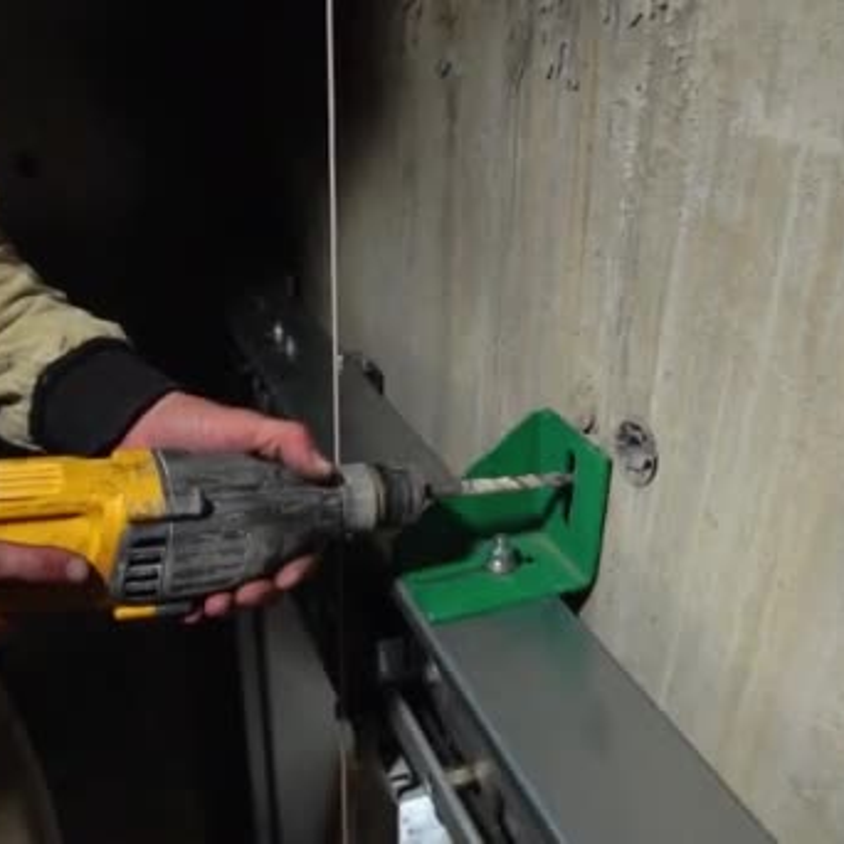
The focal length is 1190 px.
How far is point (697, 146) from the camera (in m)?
0.511
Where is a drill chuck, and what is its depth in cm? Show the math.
Position in the image: (381, 497)
Edges: (341, 497), (430, 497)
Size in pixels = 430 − 341 = 89 px
Actual size ≈ 4.8 cm
Depth = focal length × actual size / size in pixels = 1190 × 4.8 / 89 = 64.2 cm
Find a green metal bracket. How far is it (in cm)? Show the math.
Position in the image: (512, 526)
Edges: (418, 605), (603, 452)
Size in pixels = √((603 − 418)² + (605 − 452)²) = 240 px
Actual size ≈ 13.7 cm
Depth = focal length × actual size / size in pixels = 1190 × 13.7 / 240 = 67.9 cm
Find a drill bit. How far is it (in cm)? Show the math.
Position in the image: (502, 484)
Edges: (433, 492), (573, 477)
Size in pixels = √((573 − 433)² + (492 − 477)²) = 141 px
Actual size ≈ 7.9 cm
Depth = focal length × actual size / size in pixels = 1190 × 7.9 / 141 = 66.7 cm
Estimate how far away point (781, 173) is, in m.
0.471
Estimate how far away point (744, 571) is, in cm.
53.0
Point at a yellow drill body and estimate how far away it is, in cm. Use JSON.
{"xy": [23, 517], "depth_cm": 60.5}
